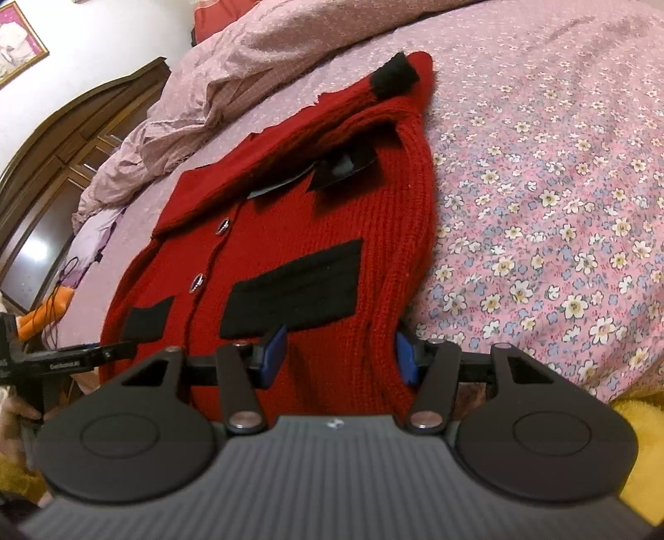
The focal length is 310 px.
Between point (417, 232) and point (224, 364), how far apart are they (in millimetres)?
119

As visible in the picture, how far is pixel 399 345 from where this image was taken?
0.395 feet

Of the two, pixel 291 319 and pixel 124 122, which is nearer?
pixel 291 319

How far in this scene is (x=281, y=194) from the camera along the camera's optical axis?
28.4cm

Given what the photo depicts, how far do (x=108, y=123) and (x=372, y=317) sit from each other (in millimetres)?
1959

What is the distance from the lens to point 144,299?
1.049 feet

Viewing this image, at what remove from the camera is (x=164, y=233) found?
1.244 ft

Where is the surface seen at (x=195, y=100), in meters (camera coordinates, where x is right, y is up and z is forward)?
(-0.379, 0.417, 0.686)

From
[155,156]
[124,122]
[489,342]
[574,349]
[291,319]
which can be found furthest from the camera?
[124,122]

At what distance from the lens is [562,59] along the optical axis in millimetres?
196

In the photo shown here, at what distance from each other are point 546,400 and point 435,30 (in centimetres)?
56.4

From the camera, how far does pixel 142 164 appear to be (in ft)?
2.792

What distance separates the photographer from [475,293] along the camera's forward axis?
13.9 cm

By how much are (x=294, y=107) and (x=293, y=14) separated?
0.265m

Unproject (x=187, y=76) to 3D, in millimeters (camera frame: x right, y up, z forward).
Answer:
(-445, 535, 724)

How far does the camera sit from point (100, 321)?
0.403 m

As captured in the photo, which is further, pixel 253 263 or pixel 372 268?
pixel 253 263

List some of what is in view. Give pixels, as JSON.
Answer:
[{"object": "dark wooden wardrobe", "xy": [62, 175]}]
